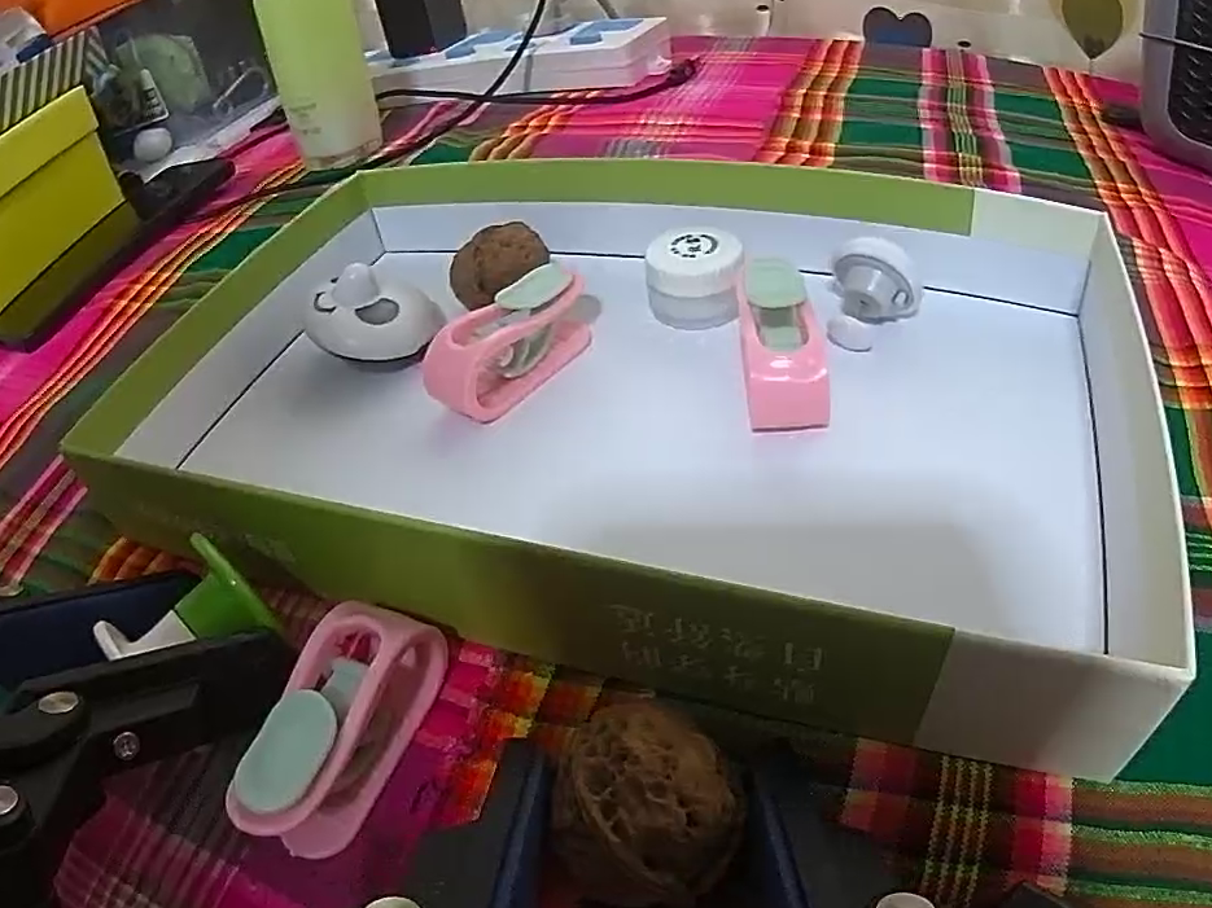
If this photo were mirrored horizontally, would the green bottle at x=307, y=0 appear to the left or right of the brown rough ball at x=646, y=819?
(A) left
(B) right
B
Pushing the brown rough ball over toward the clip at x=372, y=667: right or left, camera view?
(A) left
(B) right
A
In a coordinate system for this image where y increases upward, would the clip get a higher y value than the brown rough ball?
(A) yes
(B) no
A
